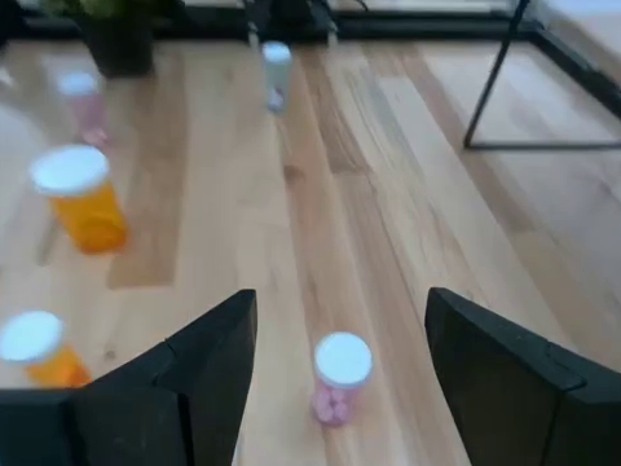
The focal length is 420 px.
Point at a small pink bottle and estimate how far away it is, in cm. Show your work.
Position in the image: (343, 351)
Endpoints: (317, 378), (366, 380)
Apparent span = √((366 − 317)² + (380 − 378)²) = 49 px
Real span ≈ 2.2 cm
Distance = focal length × real span / apparent span = 420 × 2.2 / 49 = 18.9 cm
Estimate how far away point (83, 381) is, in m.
0.233
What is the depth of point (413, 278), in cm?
30.6
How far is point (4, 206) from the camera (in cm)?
33.2
